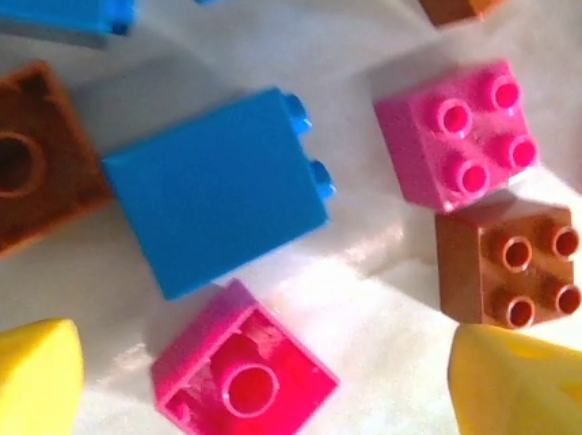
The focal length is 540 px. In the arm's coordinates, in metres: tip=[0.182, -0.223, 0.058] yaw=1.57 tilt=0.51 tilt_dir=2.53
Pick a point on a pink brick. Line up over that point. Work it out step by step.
Pink brick: pixel (238, 384)
Going straight down, the gripper lands at: (227, 301)
Offset right in the picture ≈ 0.004 m
Offset up in the picture ≈ -0.022 m
Picture right, in the arm's axes = (cos(yaw), sin(yaw)) = (cos(1.57), sin(1.57)) = (0.001, 1.000)
Picture up, in the arm's axes = (-sin(yaw), cos(yaw)) = (-1.000, 0.001)
Move = offset right × picture right + offset up × picture up = 0.004 × (0.001, 1.000) + (-0.022) × (-1.000, 0.001) = (0.022, 0.004) m
New position = tip + move = (0.182, -0.223) + (0.022, 0.004) = (0.204, -0.219) m
Distance to move = √(0.022² + 0.004²) = 0.022 m
Lined up to begin with (within 0.02 m)? 0.022 ≥ 0.02, so no
